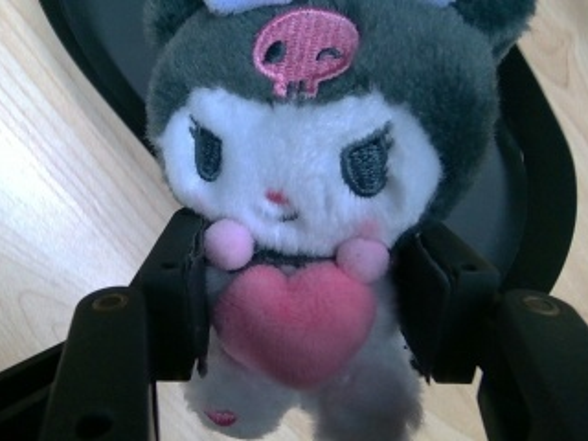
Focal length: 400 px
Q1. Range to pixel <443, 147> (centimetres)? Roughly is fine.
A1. ~7 centimetres.

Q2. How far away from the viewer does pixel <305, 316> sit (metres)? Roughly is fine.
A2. ~0.07 metres.

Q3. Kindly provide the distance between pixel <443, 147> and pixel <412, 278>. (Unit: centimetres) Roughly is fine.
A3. ~3 centimetres.

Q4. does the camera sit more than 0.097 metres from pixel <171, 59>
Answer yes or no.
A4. No.

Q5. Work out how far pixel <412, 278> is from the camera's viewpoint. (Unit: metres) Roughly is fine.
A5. ~0.08 metres.

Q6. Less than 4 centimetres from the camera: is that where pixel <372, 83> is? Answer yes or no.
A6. No.

